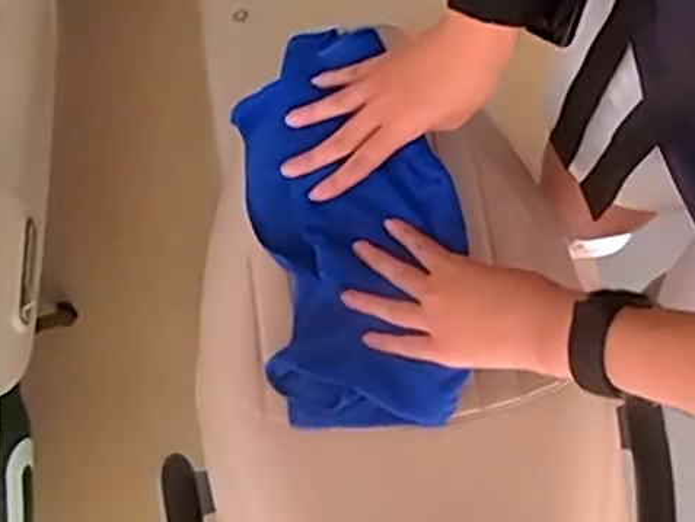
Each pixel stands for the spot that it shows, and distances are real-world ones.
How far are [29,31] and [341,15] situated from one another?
40.3 cm

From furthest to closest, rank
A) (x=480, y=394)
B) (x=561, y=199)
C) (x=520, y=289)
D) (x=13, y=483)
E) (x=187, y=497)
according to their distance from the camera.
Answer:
(x=13, y=483) > (x=561, y=199) > (x=187, y=497) > (x=480, y=394) > (x=520, y=289)

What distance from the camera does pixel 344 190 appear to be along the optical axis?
624 millimetres

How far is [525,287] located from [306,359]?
0.162 meters

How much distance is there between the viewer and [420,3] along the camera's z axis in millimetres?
1080

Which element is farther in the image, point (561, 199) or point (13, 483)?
point (13, 483)

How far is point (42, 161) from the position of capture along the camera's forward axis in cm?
111.6

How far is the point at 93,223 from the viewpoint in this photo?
1672 millimetres

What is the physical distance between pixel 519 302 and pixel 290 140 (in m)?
0.228

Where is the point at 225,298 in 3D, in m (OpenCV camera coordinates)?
(-0.099, 0.030, 0.713)

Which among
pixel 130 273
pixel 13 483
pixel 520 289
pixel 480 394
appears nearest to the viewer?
pixel 520 289

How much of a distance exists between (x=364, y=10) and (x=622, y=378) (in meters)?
0.753

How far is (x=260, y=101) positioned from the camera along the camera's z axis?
26.57 inches

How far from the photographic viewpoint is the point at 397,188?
608 millimetres

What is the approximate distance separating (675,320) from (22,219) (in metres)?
0.851

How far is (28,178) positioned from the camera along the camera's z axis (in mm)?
1088

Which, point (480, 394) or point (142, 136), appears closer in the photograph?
point (480, 394)

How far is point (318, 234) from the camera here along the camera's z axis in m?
0.622

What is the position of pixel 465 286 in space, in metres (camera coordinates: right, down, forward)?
(0.073, 0.016, 0.538)

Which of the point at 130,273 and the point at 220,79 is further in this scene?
the point at 130,273

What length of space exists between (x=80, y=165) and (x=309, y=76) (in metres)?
1.103

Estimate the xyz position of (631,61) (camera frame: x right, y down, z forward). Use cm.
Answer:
(17.6, -12.3, 53.7)

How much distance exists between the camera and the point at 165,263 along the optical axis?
68.51 inches
